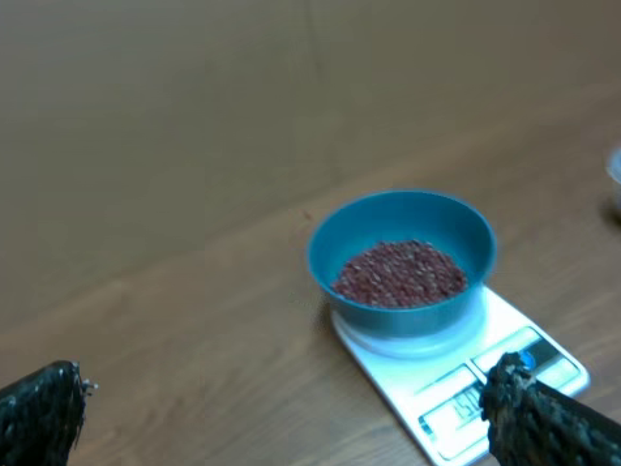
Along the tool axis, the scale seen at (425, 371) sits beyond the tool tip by 8 inches.
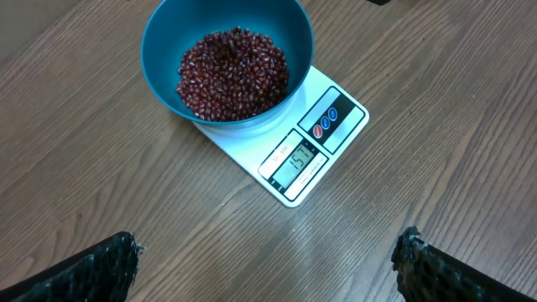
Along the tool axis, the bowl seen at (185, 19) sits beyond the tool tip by 10 inches.
